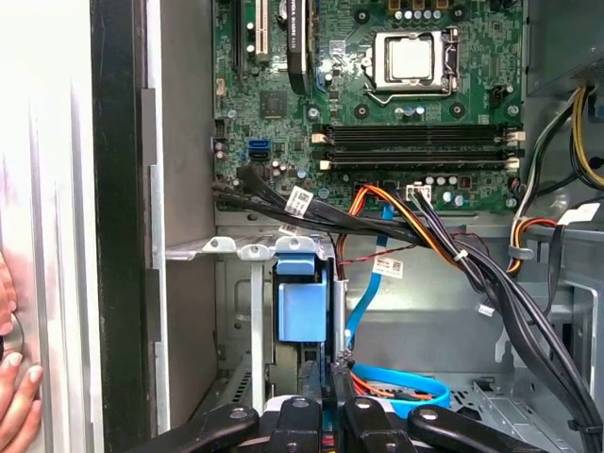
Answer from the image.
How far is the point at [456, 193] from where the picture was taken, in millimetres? 296 millimetres
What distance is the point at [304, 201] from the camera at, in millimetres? 232 millimetres
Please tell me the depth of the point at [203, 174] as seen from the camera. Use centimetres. 28.0 centimetres
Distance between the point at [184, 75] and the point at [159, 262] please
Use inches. 5.6 inches
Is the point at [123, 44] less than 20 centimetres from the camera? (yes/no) yes
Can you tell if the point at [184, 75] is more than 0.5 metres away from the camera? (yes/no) no
